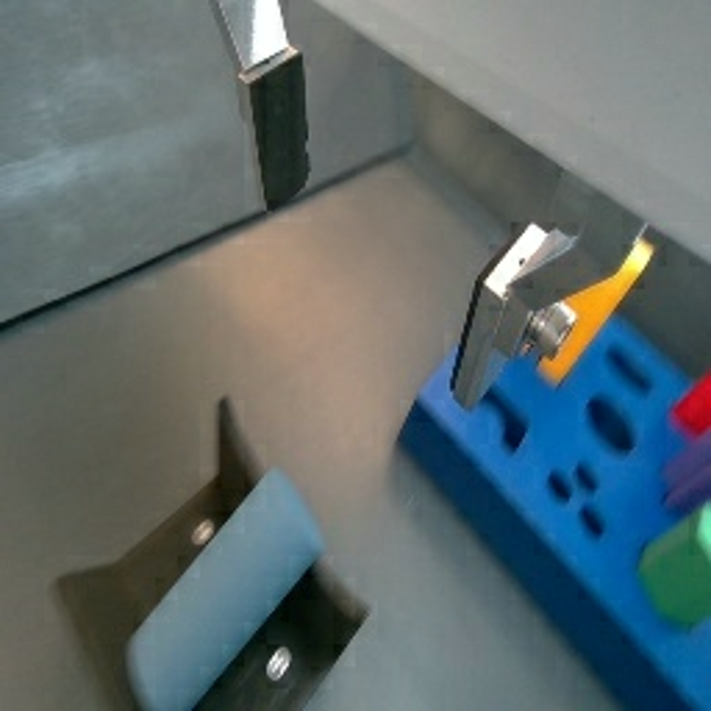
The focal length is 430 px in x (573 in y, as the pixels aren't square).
Is distance camera to point (412, 109) smaller than 1000 millimetres?

Yep

What's the distance to point (279, 79) from the camera position in mm? Just the number.

136

Looking at this photo, would you say the blue board at (529, 479) is nearer to the camera than point (315, 220)?

Yep

Point to any fixture.

(140, 576)

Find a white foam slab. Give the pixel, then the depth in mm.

No white foam slab visible

